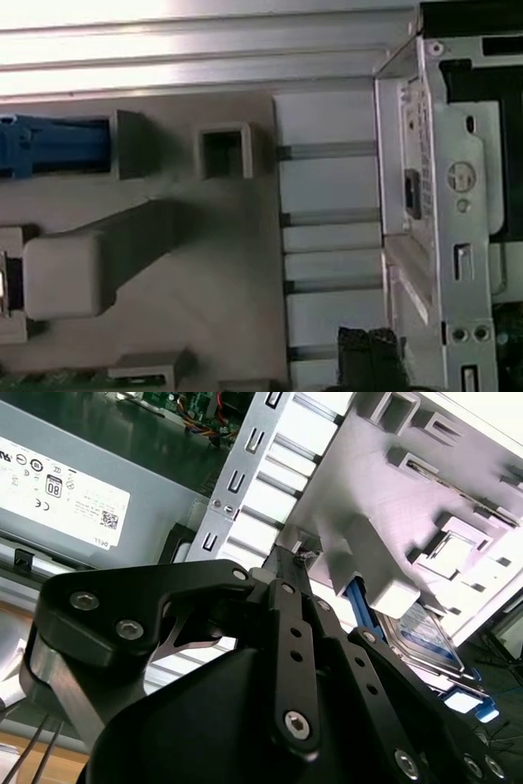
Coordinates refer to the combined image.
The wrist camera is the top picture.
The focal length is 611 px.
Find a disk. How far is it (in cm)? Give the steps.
Location: (33, 146)
Edge pixels: (32, 118), (32, 176)
Size in pixels = 176 - 118 = 58 px
Actual size ~ 2.4 cm
Distance from the camera = focal length * actual size / size in pixels = 611 * 2.4 / 58 = 25.3 cm
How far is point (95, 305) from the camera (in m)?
0.215
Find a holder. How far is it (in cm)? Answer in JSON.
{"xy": [227, 249], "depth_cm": 35.4}
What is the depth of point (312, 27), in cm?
36.5
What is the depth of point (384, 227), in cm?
34.9
